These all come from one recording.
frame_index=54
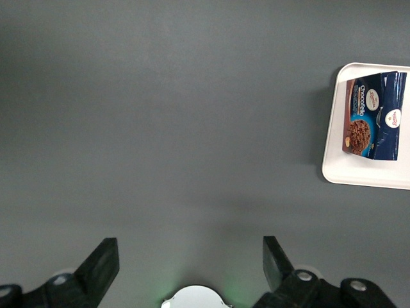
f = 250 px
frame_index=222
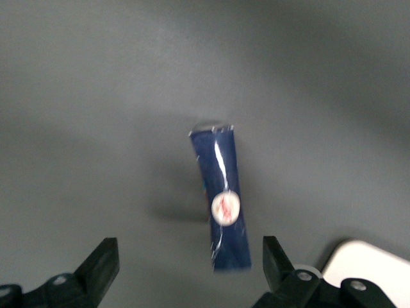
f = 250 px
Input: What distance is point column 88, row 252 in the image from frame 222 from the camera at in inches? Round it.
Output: It's 12 inches away.
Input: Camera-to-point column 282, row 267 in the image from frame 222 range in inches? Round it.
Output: About 4 inches from the camera.
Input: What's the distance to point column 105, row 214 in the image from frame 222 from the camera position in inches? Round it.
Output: I'd estimate 12 inches.
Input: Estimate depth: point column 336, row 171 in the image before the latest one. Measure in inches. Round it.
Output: It's about 22 inches away.
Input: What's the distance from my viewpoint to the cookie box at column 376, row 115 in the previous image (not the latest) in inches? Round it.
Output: The cookie box at column 376, row 115 in the previous image (not the latest) sits about 17 inches away.
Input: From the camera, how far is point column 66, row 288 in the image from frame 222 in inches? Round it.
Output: That's 4 inches.
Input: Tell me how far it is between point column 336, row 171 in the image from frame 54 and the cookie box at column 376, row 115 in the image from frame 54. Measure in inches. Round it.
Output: Looks like 7 inches.
